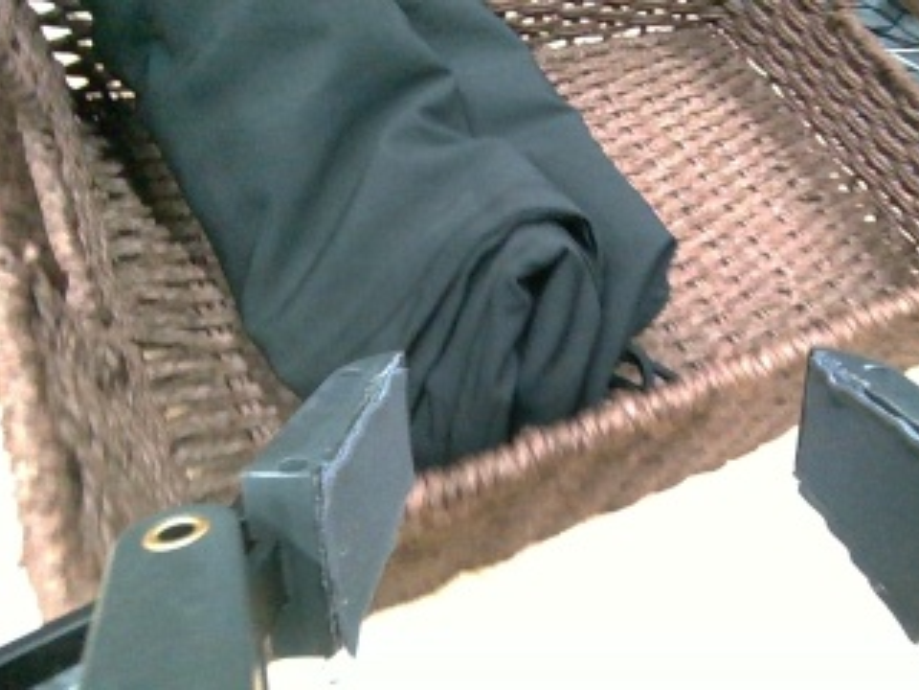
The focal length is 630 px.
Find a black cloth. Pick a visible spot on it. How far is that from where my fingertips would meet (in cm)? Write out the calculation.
Where the fingertips would meet: at (602, 381), depth ≈ 11.2 cm
Black cloth: at (429, 222), depth ≈ 20.7 cm
Forward = object depth − fingertip depth = 20.7 − 11.2 = 9.5 cm
Right of the fingertips ≈ -5.0 cm
Down from the fingertips ≈ -4.7 cm
Total distance = √(forward² + right² + down²) = √(9.5² + (-5.0)² + (-4.7)²) = 11.7 cm
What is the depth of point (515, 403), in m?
0.184
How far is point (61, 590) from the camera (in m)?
0.080
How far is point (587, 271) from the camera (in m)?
0.182
